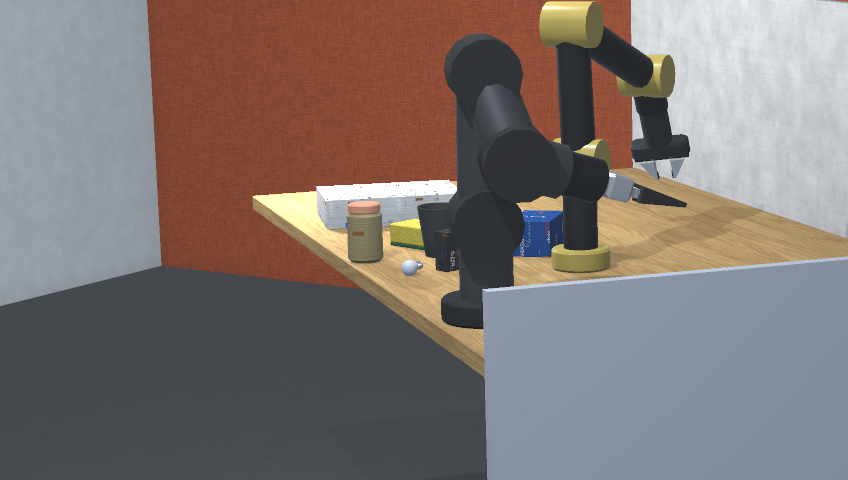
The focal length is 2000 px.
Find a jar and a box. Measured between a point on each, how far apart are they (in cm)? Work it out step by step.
Jar: at (364, 232), depth ≈ 340.6 cm
Box: at (540, 233), depth ≈ 342.3 cm
Difference in the image plane ≈ 30.1 cm
Depth difference = 342.3 − 340.6 = 1.7 cm
Straight-line distance = √(difference in the image plane² + depth difference²) = √(30.1² + 1.7²) = 30.1 cm
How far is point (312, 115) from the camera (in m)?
6.825
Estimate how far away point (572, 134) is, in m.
3.257
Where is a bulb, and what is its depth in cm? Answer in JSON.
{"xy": [411, 267], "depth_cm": 329.0}
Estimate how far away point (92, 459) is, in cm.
488.1
